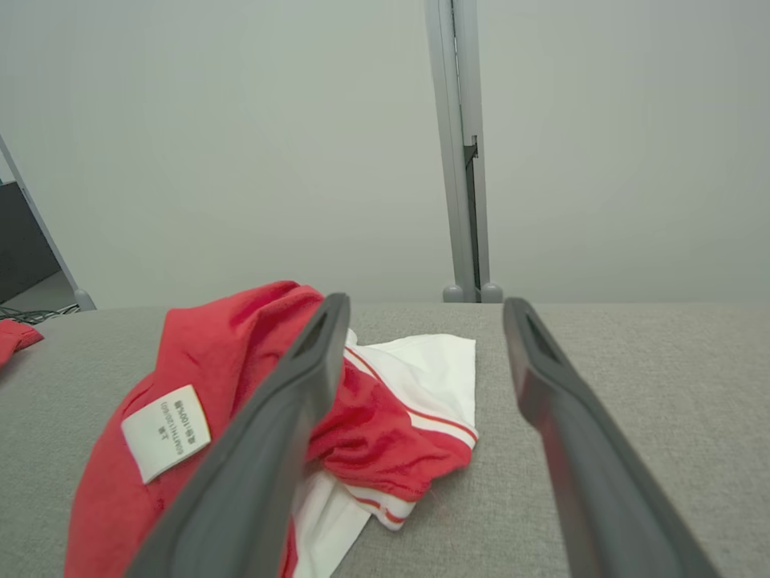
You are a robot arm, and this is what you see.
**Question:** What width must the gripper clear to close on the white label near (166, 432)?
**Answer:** roughly 3.0 centimeters

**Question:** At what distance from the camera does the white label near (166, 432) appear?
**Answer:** roughly 14.4 centimeters

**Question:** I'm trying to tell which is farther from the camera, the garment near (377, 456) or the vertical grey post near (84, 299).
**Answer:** the vertical grey post

